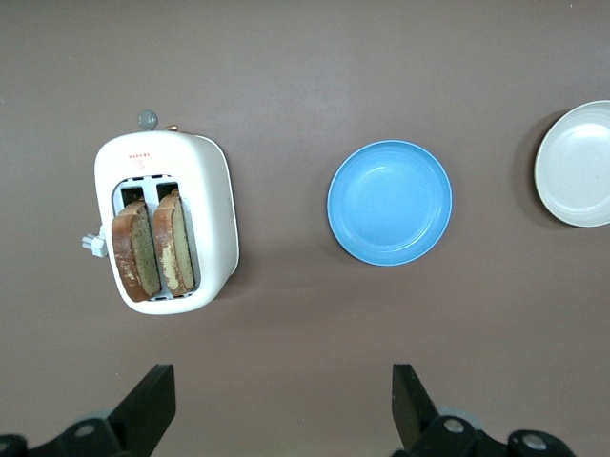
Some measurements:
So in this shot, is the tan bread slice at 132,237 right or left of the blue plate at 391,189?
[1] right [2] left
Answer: [2] left
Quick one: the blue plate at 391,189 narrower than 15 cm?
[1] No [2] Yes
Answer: [1] No
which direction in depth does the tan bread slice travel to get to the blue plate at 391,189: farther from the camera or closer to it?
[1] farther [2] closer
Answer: [1] farther
